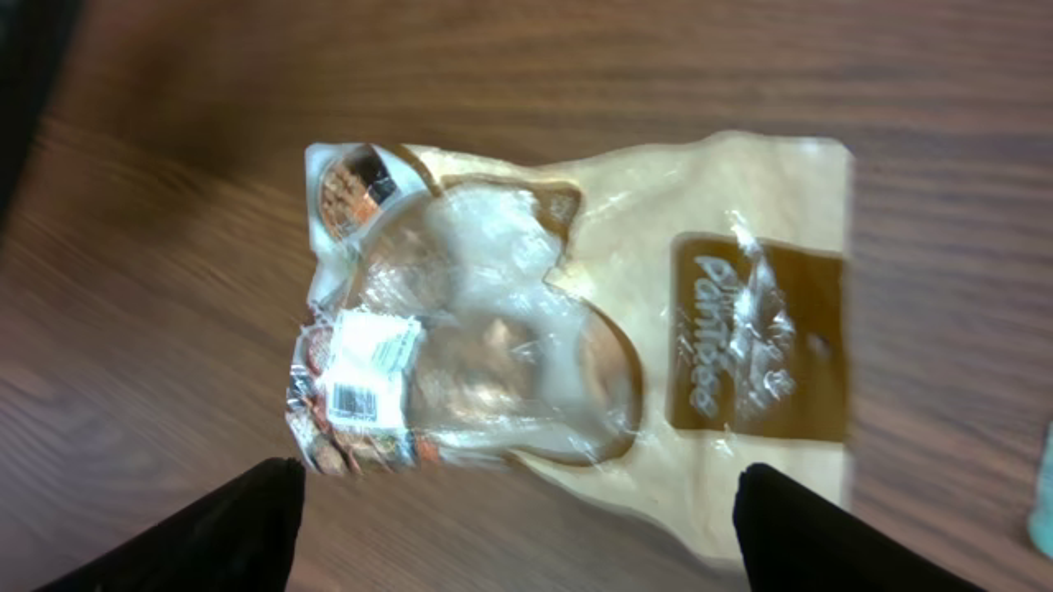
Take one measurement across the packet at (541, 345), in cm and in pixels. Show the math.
True size ≈ 22.6 cm
Endpoints: (298, 344), (843, 347)
Apparent size = √((843 - 298)² + (347 - 344)²) = 545 px
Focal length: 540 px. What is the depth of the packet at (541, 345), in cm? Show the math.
Distance from the camera = focal length · true size / apparent size = 540 · 22.6 / 545 = 22.4 cm
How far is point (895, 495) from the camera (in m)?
0.183
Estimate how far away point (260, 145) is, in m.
0.306
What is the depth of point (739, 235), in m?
0.212
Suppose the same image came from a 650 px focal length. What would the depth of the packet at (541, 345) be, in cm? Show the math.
Distance from the camera = focal length · true size / apparent size = 650 · 22.6 / 545 = 27.0 cm
